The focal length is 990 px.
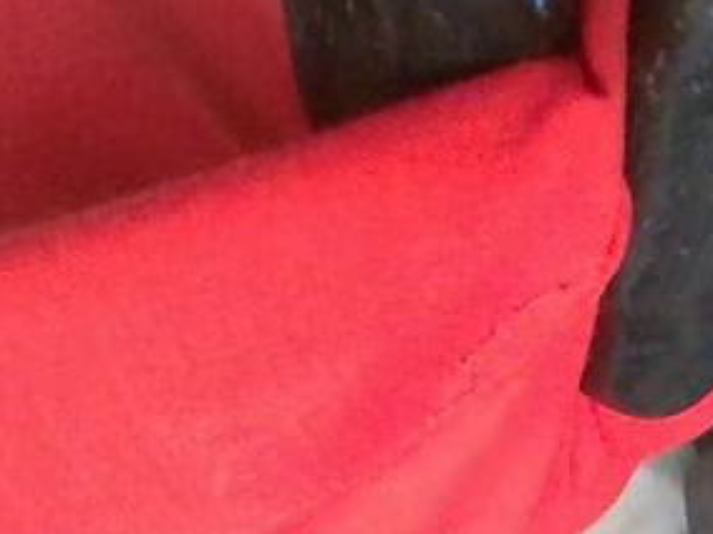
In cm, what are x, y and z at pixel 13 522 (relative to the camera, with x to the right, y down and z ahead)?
(-2.3, 1.7, 6.6)

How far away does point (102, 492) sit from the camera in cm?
6.5

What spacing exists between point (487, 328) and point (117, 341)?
0.023 metres

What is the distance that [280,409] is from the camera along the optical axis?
61mm

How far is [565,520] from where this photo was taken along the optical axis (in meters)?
0.118

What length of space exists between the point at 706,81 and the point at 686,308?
2.3 centimetres

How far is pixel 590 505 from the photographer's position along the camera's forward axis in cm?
11.9

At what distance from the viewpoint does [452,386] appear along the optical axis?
0.066m

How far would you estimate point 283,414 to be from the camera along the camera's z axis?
0.061 metres

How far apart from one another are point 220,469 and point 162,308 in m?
0.011

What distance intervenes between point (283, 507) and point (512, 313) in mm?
20

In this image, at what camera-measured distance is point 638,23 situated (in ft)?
0.184

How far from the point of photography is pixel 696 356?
3.32 inches

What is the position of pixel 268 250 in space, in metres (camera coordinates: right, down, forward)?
(-0.005, -0.001, 0.058)
